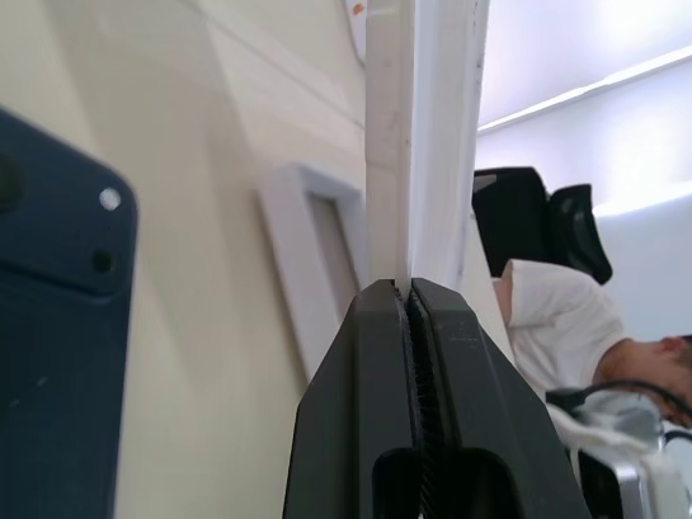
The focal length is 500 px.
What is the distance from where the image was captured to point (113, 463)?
13.0 centimetres

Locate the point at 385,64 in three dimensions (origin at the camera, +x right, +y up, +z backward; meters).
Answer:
(0.007, 0.036, -0.092)

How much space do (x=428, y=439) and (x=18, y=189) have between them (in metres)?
0.12

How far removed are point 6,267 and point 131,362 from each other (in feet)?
0.15

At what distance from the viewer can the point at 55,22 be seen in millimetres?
159

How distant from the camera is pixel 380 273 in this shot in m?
0.10

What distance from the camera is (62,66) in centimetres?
15.7

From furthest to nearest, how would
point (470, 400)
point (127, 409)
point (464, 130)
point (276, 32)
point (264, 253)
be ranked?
point (276, 32) → point (264, 253) → point (127, 409) → point (464, 130) → point (470, 400)

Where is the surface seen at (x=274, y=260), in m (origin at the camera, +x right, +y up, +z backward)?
(-0.033, 0.000, -0.233)

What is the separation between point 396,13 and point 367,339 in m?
0.06

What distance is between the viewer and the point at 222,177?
21.7cm

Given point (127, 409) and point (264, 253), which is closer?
point (127, 409)

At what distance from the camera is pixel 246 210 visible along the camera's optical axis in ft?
0.74

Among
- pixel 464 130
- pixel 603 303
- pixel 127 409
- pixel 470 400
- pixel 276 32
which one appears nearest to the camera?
pixel 470 400

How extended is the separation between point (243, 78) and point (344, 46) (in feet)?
0.68

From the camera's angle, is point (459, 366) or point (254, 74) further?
point (254, 74)

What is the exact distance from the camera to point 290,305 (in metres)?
0.23

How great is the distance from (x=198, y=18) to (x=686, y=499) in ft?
1.00

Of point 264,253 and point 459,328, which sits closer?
point 459,328

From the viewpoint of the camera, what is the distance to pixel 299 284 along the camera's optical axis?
9.37 inches

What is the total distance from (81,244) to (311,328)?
0.12 metres

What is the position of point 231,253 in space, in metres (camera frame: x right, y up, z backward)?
(-0.047, 0.003, -0.207)

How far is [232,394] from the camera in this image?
184mm
